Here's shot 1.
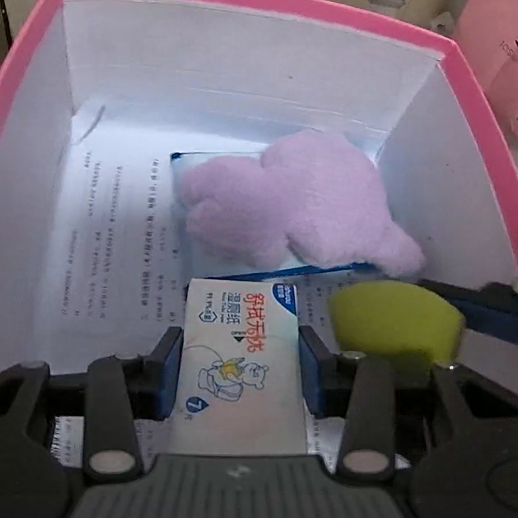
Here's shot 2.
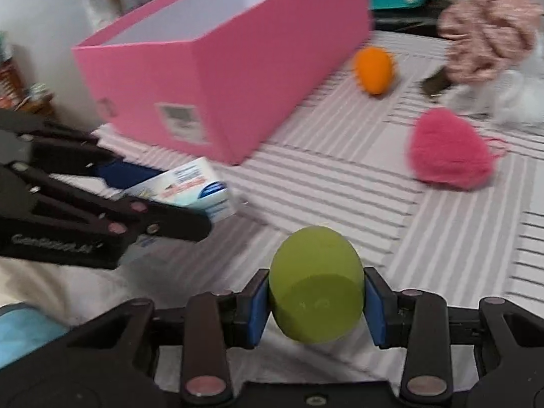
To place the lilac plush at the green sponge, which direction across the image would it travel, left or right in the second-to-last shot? right
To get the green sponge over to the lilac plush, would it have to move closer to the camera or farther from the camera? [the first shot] farther
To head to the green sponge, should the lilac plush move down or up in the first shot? down
